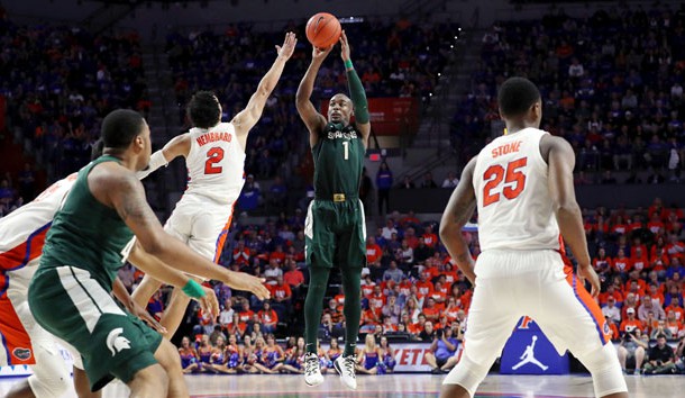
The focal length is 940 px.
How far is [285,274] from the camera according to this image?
67.7 feet

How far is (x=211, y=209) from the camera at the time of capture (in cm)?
914

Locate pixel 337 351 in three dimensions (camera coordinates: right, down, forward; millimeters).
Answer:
(-93, 2808, 17391)

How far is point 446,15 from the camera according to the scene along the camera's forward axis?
3155cm

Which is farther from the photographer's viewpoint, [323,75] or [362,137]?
[323,75]

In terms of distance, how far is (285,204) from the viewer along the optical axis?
80.8 feet

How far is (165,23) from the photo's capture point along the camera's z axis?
113 feet

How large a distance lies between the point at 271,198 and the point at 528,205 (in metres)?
19.0

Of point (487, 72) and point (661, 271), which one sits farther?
point (487, 72)

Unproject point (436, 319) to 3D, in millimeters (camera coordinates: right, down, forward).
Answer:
(1796, 2312, 18047)

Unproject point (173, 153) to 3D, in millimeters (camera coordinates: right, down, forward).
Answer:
(-1655, -445, 9227)

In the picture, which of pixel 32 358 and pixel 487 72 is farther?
pixel 487 72

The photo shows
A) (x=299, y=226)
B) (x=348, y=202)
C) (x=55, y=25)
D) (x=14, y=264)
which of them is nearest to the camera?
(x=14, y=264)

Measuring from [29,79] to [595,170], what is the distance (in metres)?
17.1

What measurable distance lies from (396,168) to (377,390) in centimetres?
1345

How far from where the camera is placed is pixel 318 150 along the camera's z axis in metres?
9.70

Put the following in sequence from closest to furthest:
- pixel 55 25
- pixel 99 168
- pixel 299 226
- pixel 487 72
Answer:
pixel 99 168, pixel 299 226, pixel 487 72, pixel 55 25

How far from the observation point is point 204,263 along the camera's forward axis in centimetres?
541

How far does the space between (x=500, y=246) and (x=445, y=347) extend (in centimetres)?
1165

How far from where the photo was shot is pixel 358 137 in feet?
32.2

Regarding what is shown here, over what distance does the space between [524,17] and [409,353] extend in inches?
650

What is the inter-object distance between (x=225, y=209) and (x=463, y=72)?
21385 mm

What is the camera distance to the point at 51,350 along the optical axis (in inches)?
277
